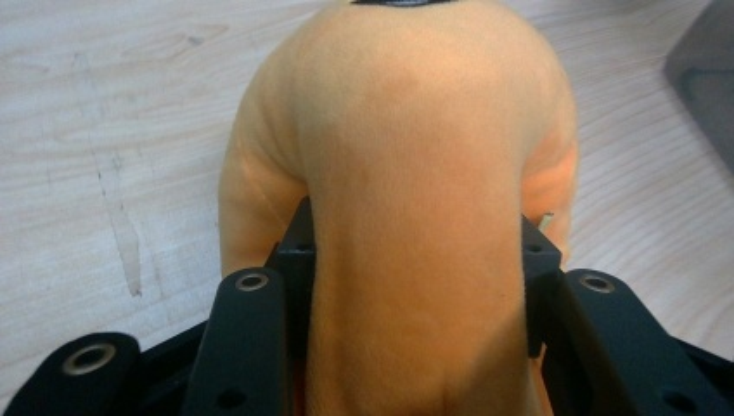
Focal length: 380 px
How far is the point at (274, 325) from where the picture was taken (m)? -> 0.062m.
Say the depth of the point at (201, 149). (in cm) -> 19.3cm.
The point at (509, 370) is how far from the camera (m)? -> 0.068m.
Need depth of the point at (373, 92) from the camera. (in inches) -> 3.0in.
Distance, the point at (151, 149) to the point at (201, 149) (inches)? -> 1.0in.
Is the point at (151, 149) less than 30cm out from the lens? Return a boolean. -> True
